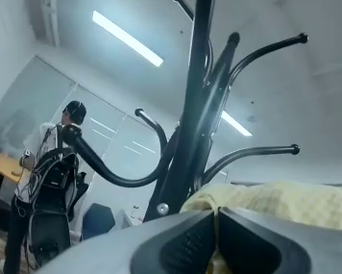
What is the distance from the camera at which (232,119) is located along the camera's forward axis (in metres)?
2.345

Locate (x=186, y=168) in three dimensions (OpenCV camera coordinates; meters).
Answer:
(0.015, 0.033, 0.149)

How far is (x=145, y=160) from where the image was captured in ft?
9.505

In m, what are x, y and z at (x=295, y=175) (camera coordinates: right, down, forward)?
(2.620, 0.869, 2.300)

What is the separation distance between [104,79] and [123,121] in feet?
2.931

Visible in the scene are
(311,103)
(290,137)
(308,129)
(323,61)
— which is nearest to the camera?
(323,61)

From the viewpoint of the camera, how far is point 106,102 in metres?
2.686

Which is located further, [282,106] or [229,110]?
[229,110]

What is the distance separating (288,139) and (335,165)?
5.196 feet

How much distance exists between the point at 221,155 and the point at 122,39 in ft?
11.038

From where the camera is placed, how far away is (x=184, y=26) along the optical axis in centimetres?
208.4

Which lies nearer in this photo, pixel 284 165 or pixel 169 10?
pixel 169 10

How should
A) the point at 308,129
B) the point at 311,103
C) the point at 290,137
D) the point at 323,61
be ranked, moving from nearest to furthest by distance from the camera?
the point at 323,61 → the point at 311,103 → the point at 308,129 → the point at 290,137

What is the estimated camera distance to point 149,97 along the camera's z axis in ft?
10.142

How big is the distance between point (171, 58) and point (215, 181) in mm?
3138

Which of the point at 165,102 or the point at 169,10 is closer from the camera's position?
the point at 169,10

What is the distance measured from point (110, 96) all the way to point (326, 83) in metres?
3.995

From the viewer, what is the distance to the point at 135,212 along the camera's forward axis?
7.283ft

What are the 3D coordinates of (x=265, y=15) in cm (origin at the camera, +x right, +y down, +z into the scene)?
(118.2, -174.2, 135.1)

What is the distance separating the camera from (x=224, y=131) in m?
3.880

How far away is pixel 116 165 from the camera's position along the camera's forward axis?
2.639 m

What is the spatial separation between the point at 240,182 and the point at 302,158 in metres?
1.707

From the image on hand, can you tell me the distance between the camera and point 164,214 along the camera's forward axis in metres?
0.138
